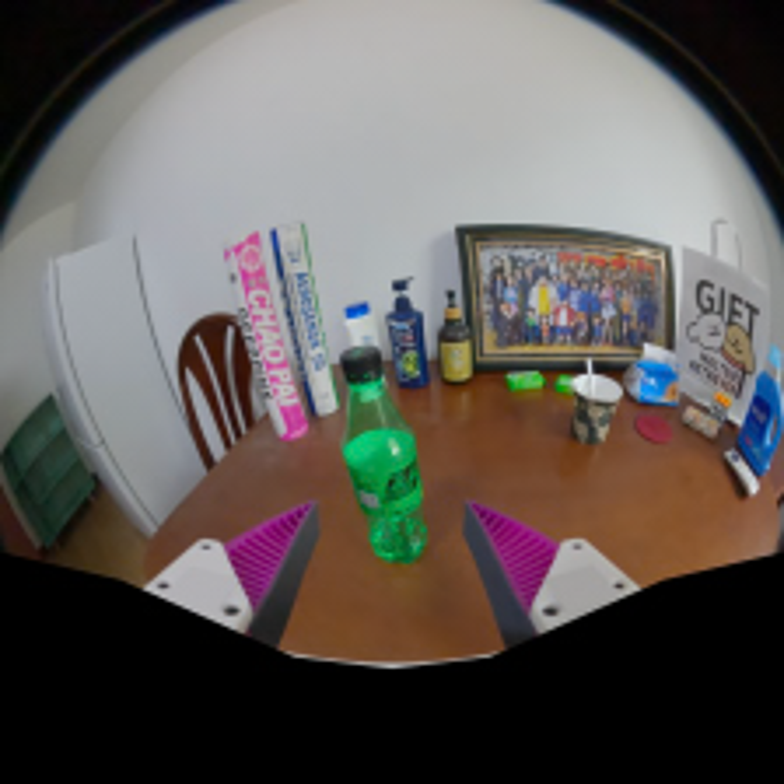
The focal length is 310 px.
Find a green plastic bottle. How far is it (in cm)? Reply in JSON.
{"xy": [379, 449], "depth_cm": 23.8}
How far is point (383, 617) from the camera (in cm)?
25.1
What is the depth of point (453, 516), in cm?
36.8
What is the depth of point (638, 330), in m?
0.585
